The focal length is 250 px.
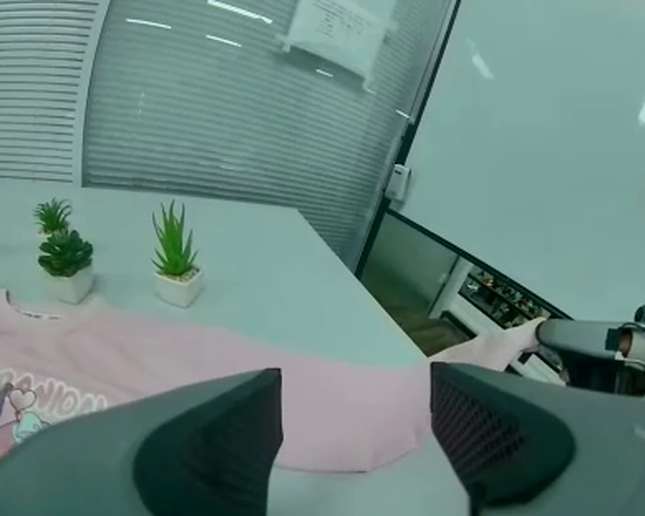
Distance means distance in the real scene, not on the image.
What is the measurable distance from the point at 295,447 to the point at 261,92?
84.5 cm

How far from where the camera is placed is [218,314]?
0.330 metres

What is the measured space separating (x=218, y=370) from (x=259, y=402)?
21.4 cm

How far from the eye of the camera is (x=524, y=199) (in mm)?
495

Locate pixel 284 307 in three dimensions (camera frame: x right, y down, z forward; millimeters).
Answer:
(-59, 76, 380)

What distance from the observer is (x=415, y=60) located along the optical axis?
0.782 metres

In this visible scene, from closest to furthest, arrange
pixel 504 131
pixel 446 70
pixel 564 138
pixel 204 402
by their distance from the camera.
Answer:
pixel 204 402 < pixel 564 138 < pixel 504 131 < pixel 446 70

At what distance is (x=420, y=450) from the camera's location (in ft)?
0.713

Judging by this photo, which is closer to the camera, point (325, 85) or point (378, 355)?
point (378, 355)

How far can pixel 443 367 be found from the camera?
8.3 centimetres

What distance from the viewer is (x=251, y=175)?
801 millimetres

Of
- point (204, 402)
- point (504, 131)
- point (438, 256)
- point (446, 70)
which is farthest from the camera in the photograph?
point (438, 256)

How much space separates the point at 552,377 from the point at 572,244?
1.635 meters

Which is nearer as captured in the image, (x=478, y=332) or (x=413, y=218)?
(x=413, y=218)

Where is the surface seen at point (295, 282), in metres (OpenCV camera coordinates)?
(-0.048, 0.045, 0.449)

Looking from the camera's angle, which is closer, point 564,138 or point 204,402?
point 204,402

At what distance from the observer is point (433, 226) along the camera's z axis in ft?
2.384

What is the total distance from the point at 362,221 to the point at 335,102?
52.0 centimetres

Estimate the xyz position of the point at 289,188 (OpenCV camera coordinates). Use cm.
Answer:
(-12.2, -25.0, 88.1)

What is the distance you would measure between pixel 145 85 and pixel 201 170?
298 millimetres

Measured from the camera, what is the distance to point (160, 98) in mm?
575

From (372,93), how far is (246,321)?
2.901ft

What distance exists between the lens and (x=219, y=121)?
0.677 metres
